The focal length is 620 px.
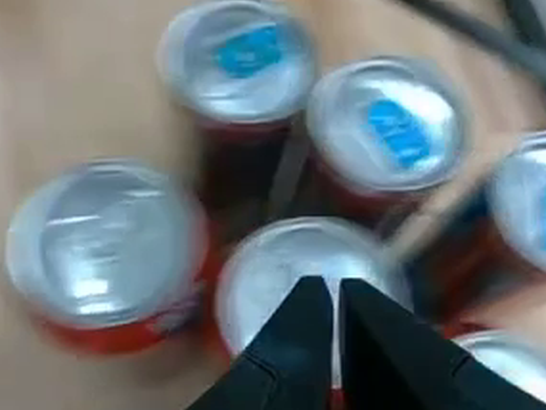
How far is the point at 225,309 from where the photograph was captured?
18.7 cm

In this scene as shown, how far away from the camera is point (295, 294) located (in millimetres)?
97

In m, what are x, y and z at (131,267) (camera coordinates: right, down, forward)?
(-0.042, 0.019, 0.188)

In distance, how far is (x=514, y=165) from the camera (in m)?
0.203

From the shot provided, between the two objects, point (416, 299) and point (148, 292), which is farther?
point (416, 299)

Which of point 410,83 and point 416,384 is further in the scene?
point 410,83

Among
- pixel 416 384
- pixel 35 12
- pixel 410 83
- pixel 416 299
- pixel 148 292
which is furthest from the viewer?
pixel 35 12

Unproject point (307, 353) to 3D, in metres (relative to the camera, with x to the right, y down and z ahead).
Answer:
(0.004, 0.018, 0.075)

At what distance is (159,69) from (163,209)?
0.232m

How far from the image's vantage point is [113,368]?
13.15 inches

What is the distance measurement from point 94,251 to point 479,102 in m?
0.318

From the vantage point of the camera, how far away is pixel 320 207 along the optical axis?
8.80 inches

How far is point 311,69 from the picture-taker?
0.683ft

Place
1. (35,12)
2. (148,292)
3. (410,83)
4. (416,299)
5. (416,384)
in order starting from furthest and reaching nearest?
(35,12), (416,299), (410,83), (148,292), (416,384)

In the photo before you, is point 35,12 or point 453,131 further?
point 35,12

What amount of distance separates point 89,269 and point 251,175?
7.5cm

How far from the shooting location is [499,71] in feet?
1.431

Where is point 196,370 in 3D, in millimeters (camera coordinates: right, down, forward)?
(-41, 90, 338)

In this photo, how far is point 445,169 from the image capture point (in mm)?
200

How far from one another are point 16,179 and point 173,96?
206 mm

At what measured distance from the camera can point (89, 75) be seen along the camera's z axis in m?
0.399

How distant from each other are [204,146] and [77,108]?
201 millimetres

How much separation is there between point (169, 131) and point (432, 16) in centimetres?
20.8
